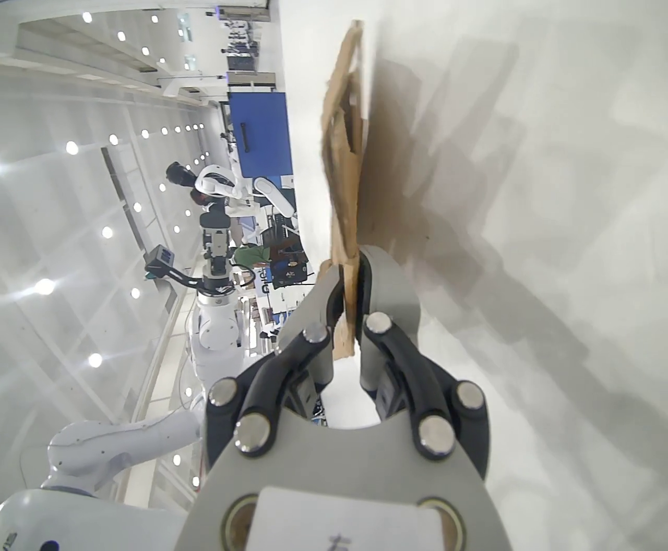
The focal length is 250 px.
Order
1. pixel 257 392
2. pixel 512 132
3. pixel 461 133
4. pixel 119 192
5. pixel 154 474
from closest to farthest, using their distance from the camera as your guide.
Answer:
pixel 257 392 < pixel 512 132 < pixel 461 133 < pixel 154 474 < pixel 119 192

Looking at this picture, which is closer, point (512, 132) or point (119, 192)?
point (512, 132)

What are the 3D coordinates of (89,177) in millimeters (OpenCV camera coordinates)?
(-4610, -1552, 4120)

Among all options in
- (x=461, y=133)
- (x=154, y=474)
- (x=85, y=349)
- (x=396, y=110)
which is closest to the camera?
(x=461, y=133)

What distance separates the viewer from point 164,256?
1.477 feet

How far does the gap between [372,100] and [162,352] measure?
6.97 metres

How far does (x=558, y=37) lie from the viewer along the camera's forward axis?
71mm

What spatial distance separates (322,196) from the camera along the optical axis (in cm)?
36.7

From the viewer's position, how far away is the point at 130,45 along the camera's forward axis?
4402 millimetres

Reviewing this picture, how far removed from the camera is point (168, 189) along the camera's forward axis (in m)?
5.99

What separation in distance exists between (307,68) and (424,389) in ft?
1.42

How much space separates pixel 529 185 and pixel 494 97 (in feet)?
0.12

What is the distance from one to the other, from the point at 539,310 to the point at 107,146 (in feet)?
22.20

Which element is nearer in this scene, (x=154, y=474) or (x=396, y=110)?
(x=396, y=110)

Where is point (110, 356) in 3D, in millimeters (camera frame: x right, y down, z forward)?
(-4499, 1783, 4453)

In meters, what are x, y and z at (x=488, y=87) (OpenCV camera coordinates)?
(0.057, -0.070, 0.097)

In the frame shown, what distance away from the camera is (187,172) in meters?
2.21

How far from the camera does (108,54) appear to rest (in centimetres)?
406.8

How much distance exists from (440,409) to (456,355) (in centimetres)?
8.8

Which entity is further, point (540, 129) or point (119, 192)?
point (119, 192)

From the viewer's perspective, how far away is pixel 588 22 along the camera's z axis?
0.06 metres

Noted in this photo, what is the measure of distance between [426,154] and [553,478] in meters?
0.16

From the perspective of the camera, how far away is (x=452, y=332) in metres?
0.14
